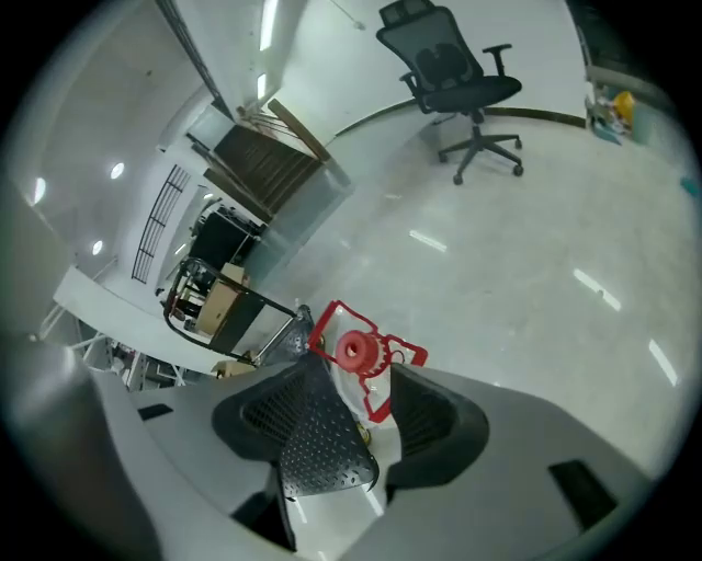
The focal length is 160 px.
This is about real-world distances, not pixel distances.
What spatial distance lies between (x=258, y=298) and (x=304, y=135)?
2.66 metres

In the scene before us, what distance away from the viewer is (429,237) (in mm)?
837

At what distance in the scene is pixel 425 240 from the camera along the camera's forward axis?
847 millimetres

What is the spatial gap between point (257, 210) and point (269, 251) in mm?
1261

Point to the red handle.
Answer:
(377, 403)

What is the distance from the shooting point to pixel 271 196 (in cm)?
260.7

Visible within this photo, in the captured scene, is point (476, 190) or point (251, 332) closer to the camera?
point (476, 190)

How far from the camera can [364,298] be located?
0.94 meters

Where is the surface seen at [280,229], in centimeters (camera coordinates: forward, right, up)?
(179.9, -76.5, 64.1)

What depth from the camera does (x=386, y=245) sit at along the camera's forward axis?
3.326 ft

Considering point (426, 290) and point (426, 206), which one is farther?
point (426, 206)

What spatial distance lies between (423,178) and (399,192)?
227mm

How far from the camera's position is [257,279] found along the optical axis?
4.820 ft

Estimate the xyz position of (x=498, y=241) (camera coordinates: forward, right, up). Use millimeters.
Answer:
(576, 684, 193)

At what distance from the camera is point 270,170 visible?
270.3 cm

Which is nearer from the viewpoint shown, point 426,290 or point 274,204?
point 426,290

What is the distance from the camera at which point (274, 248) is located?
1.57m

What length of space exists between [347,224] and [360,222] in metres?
0.10
